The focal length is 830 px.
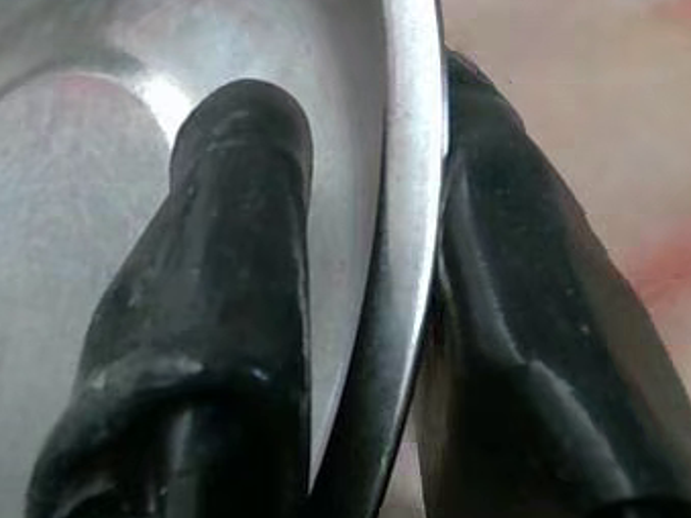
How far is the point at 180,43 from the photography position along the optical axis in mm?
139

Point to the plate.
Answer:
[31,204]

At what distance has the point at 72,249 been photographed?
138mm

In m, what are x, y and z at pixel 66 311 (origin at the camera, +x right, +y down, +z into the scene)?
(-0.046, 0.008, 0.134)

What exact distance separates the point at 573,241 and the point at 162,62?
97 mm

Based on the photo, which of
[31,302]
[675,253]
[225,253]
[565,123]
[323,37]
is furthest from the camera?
[565,123]

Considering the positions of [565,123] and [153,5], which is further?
[565,123]

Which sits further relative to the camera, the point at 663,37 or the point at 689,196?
the point at 663,37

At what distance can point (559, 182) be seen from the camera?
0.234 ft

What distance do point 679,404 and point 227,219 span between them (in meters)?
0.04

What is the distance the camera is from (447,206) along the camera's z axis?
0.221 feet

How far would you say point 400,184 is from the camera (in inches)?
2.75

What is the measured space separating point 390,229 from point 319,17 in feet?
0.18

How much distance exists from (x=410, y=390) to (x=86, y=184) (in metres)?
0.10

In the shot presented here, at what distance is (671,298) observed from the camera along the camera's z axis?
192mm

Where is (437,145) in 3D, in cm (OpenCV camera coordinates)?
(0.8, -1.0, 6.9)

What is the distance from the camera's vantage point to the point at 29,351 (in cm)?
13.6

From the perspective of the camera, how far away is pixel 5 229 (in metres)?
0.15
